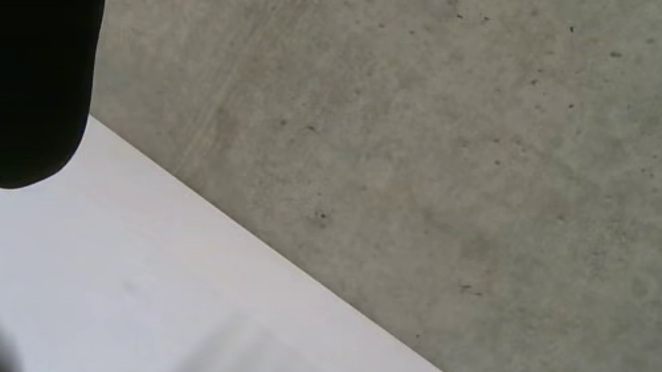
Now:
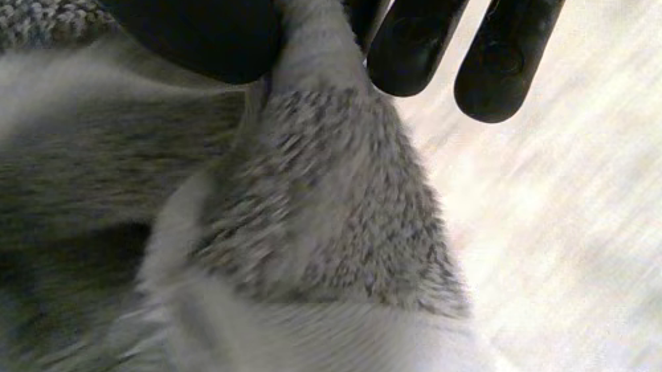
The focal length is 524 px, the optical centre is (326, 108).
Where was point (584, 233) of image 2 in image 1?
[416, 206]
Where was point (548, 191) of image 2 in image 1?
[388, 175]
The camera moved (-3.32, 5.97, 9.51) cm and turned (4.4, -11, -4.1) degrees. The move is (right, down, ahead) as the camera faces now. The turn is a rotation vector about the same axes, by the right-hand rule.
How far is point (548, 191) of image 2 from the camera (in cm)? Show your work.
Same point in image 1: (388, 175)
Lens distortion: small
With the camera's turn undone = (388, 175) rotated by (-4.4, 11, 4.1) degrees = (488, 228)
Shift in x = 488 - 548 = -60 px
Pixels from centre = 488 - 326 = 162 px
Depth = (focal length * move right - pixels from centre * move ahead) / shift = (524 * (-3.32) - 162 * 9.51) / (-60) = (-1739.68 - 1540.62) / (-60) = -3280.3 / (-60) = 54.7 cm
